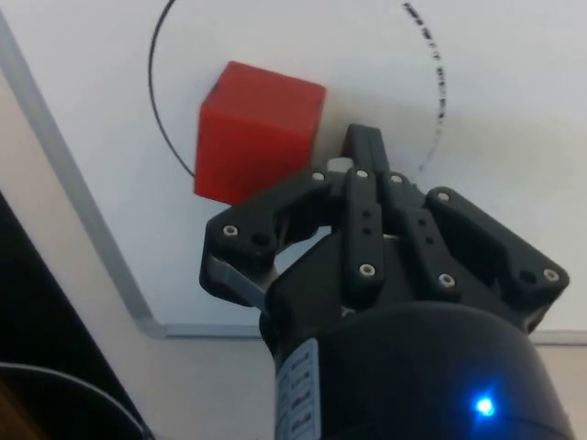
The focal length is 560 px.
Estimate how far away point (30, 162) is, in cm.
34.9
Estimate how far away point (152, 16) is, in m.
0.267
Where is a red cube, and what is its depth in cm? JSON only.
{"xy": [260, 115], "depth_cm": 23.4}
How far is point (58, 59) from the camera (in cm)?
29.3
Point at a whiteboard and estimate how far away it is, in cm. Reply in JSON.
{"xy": [508, 148], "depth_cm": 27.7}
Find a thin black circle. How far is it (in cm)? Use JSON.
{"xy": [163, 17], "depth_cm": 26.7}
